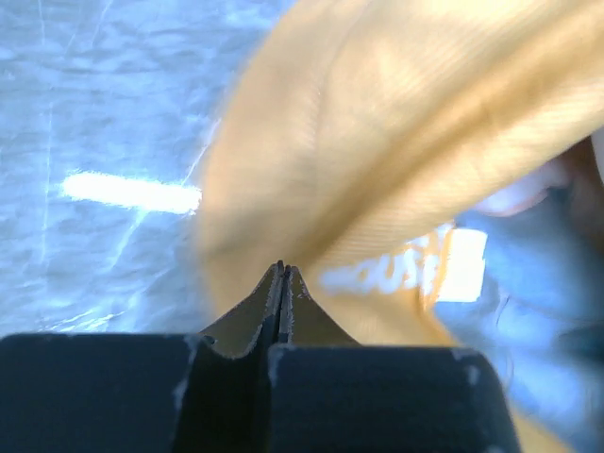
lens-to-pillowcase seen at (377, 142) distance: 8 in
farther from camera (the surface at (413, 260) vs the surface at (417, 35)): The surface at (413, 260)
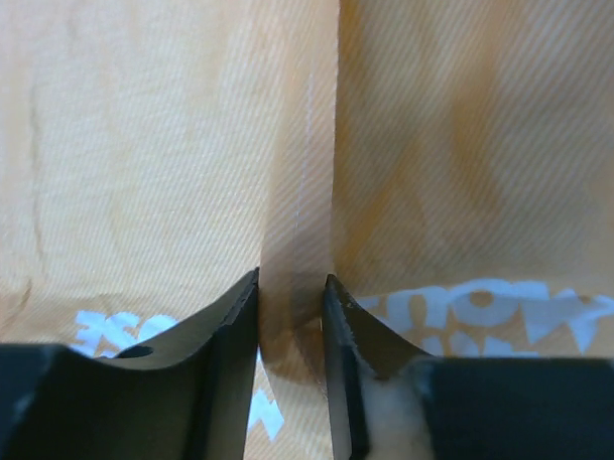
lens-to-pillowcase seen at (298, 191) distance: 6 in
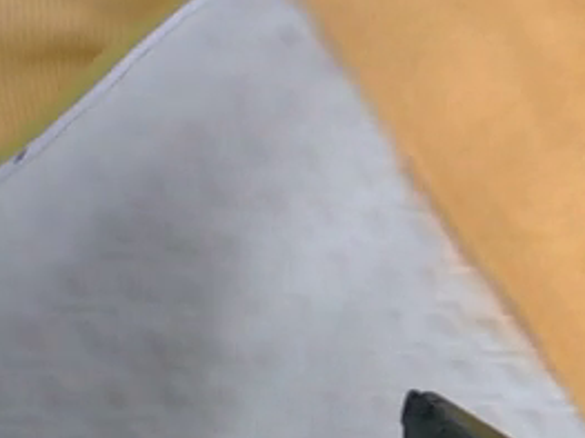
lens-to-cloth seen at (557, 32) distance: 11 in
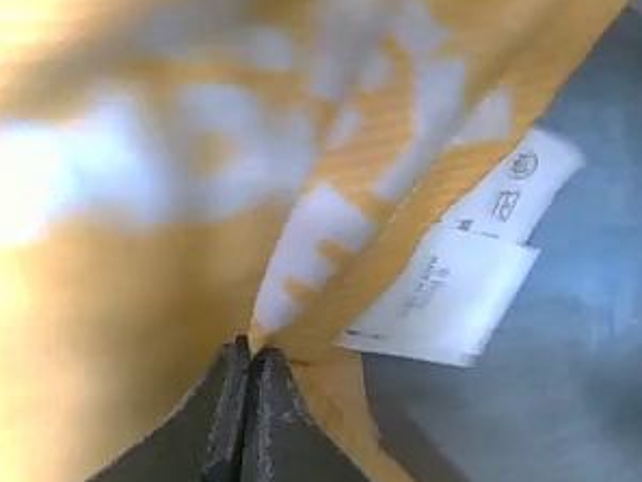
lens-to-label seen at (455, 279) distance: 7 in
